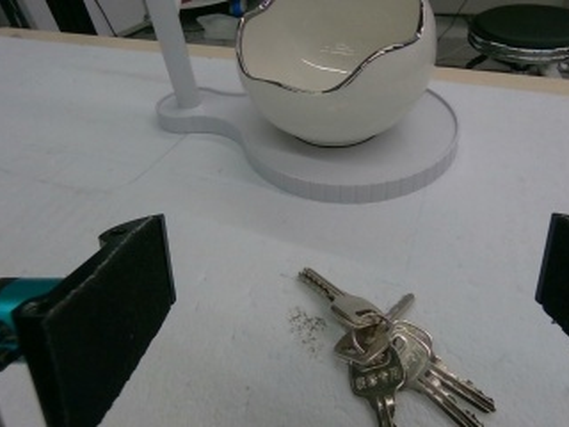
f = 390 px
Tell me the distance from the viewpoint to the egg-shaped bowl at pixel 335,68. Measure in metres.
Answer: Its depth is about 0.309 m.
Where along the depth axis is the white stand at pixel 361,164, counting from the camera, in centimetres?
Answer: It's about 26.3 cm away.
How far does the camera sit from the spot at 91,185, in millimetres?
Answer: 297 mm, roughly.
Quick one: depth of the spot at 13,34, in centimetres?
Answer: 64.4 cm, roughly.
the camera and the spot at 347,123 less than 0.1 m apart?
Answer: no
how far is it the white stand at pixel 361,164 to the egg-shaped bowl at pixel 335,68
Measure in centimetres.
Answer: Looks like 9.6 cm.
